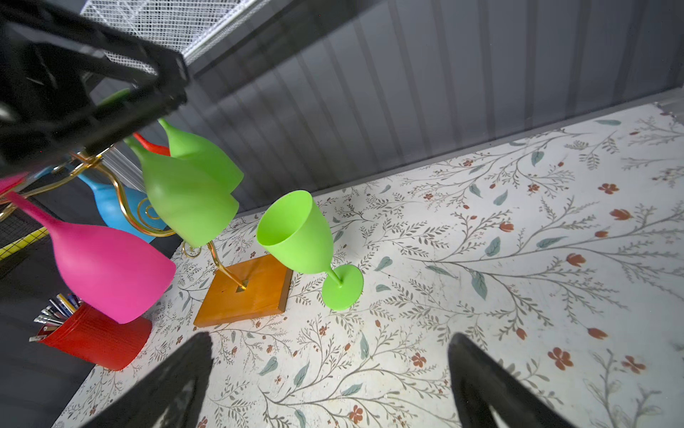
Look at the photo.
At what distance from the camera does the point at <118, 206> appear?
Roughly 40.7 cm
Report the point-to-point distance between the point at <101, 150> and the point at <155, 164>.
Roughly 10.3 cm
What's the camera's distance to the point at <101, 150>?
Roughly 17.7 cm
